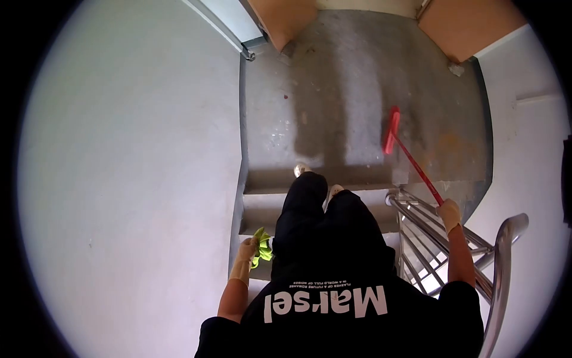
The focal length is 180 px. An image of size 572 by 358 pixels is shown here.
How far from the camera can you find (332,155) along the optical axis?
4.577ft

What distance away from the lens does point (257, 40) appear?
123.7 cm

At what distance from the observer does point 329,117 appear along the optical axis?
1.343 meters

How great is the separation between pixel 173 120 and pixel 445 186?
222.0cm

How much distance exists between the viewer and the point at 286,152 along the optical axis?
1429 millimetres

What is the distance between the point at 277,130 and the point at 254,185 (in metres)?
0.483

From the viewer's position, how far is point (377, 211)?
48.71 inches

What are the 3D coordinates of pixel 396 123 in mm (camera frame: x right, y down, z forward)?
(685, -400, 1081)

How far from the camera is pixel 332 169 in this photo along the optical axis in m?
1.405

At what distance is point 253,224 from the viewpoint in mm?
1482

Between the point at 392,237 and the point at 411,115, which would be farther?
the point at 411,115

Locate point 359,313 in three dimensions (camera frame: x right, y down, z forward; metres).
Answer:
(0.073, 0.152, 0.163)

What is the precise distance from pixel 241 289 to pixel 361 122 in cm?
136.1

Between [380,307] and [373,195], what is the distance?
1140 millimetres

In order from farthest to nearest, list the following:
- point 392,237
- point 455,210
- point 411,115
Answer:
point 411,115 > point 392,237 > point 455,210

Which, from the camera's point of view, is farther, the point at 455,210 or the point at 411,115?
the point at 411,115

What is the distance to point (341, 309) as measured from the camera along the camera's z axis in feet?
0.564

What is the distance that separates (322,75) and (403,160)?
3.162ft

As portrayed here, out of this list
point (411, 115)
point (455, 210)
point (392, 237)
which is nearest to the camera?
point (455, 210)

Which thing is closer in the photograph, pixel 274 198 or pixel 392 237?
pixel 392 237

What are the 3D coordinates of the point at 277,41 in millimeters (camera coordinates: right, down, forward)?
(-149, -1101, 1123)

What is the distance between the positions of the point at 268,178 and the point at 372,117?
3.191 feet

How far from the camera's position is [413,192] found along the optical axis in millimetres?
1489
